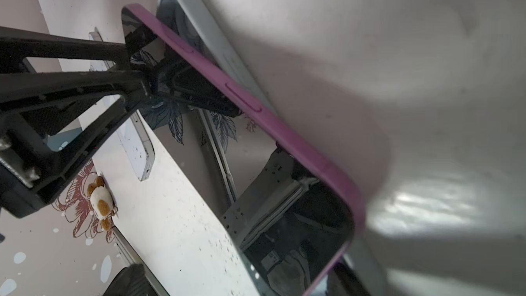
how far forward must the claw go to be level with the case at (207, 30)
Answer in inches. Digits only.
2
